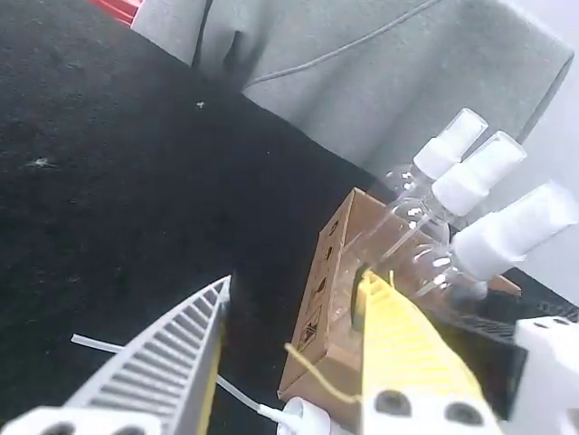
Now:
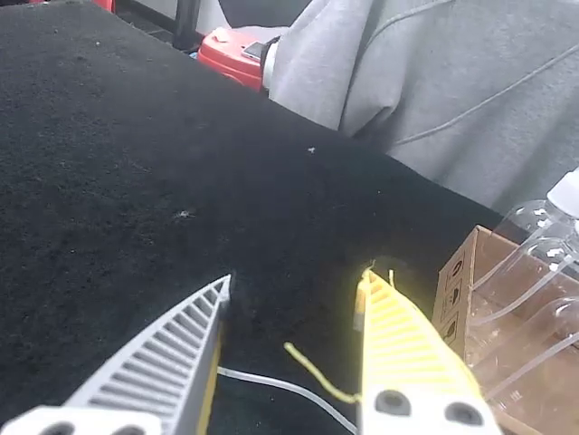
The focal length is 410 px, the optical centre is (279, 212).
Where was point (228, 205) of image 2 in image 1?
[97, 158]
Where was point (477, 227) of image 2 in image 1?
[354, 190]
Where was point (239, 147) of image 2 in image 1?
[113, 94]
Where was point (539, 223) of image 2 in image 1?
[405, 185]
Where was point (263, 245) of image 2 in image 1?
[137, 203]
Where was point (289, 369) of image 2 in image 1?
hidden
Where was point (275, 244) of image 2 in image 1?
[151, 202]
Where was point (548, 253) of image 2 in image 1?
[409, 212]
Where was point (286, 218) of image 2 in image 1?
[165, 175]
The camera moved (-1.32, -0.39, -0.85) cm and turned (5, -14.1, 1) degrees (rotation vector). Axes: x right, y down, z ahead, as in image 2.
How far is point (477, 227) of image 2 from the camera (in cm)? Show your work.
Same point in image 1: (354, 190)
Lens distortion: small
Without the rotation = (354, 190) rotated by (-5, 14.1, -1) degrees = (465, 223)
Parallax in x = 465 - 477 = -12 px
Pixels from centre = 465 - 279 = 186 px
Depth = (focal length * move right - pixels from centre * move ahead) / parallax = (410 * (-1.32) - 186 * (-0.85)) / (-12) = (-541.2 - (-158.1)) / (-12) = -383.1 / (-12) = 31.9 cm
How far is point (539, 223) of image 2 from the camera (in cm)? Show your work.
Same point in image 1: (405, 185)
Lens distortion: small
Without the rotation = (405, 185) rotated by (-5, 14.1, -1) degrees = (526, 217)
Parallax in x = 526 - 539 = -13 px
Pixels from centre = 526 - 279 = 247 px
Depth = (focal length * move right - pixels from centre * move ahead) / parallax = (410 * (-1.32) - 247 * (-0.85)) / (-13) = (-541.2 - (-209.95)) / (-13) = -331.25 / (-13) = 25.5 cm
